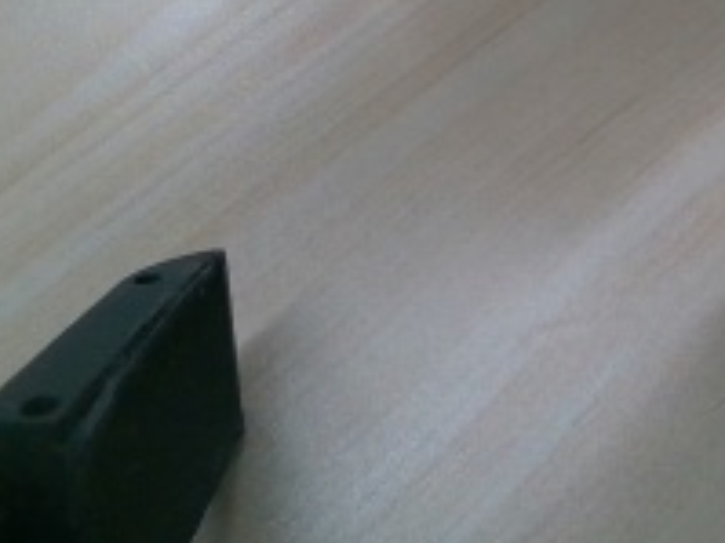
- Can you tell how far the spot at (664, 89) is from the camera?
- ~0.127 m
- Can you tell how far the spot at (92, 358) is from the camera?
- ~0.071 m
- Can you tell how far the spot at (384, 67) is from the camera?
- ~0.135 m
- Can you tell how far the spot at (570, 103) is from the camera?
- ~0.128 m
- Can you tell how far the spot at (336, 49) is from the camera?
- ~0.138 m
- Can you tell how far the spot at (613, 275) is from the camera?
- ~0.112 m
